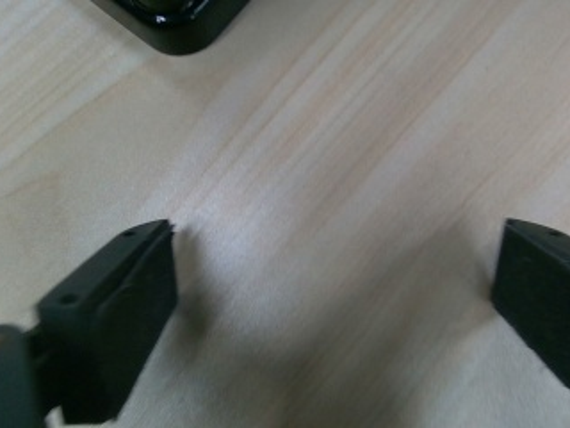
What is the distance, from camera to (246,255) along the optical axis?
0.104 m

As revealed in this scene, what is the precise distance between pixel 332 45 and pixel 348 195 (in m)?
0.045

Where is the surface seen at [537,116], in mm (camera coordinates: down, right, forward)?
(-28, 73, 108)

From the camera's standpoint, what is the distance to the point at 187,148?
0.355 ft

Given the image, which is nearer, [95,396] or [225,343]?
[95,396]

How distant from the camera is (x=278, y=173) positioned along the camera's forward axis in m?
0.107

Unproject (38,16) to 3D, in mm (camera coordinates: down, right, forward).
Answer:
(-58, -72, 115)

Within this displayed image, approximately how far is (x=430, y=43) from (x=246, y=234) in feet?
0.254

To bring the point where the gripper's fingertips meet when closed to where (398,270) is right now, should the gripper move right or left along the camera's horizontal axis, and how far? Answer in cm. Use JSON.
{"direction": "right", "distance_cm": 1.7}

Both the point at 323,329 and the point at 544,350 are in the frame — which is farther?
the point at 323,329

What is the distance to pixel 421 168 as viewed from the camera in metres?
0.107

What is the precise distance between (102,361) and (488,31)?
12.9cm

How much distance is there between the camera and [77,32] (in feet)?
0.374

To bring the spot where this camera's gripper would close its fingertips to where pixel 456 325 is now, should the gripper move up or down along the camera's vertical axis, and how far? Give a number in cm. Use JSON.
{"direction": "down", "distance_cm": 2.2}

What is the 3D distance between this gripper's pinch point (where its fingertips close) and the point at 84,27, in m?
0.095

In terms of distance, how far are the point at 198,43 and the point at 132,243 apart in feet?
0.208

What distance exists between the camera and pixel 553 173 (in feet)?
0.347

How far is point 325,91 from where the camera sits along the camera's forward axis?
11.0cm

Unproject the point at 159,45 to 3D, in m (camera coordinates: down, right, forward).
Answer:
(-0.047, -0.035, 0.109)

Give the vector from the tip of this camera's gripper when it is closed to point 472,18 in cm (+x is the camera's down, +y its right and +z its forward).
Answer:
(-6.6, 4.3, 0.0)

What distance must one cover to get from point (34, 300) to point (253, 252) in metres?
0.059

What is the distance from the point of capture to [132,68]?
0.112 metres

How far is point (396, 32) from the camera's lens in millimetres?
113

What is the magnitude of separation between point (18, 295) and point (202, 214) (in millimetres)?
52

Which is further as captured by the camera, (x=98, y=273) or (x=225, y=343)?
(x=225, y=343)
